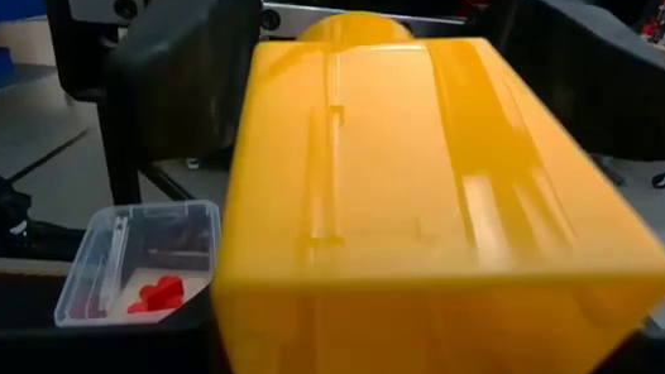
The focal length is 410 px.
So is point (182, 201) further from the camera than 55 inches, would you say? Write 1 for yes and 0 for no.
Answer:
0
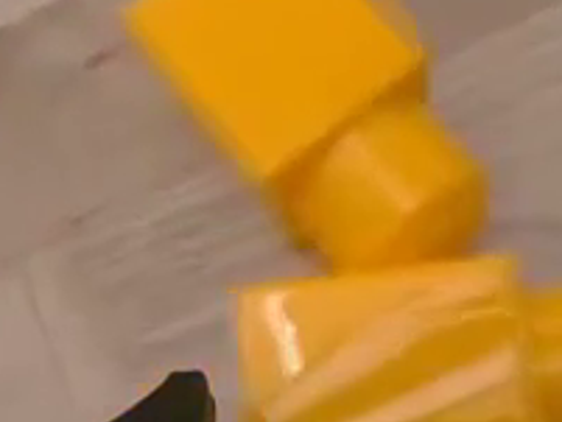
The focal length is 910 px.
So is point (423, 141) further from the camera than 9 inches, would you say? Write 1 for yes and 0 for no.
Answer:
0
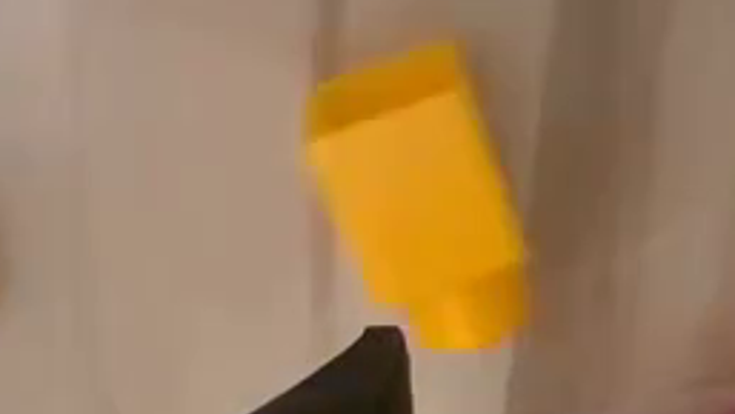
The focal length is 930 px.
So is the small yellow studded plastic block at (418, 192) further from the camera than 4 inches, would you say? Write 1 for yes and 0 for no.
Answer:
1
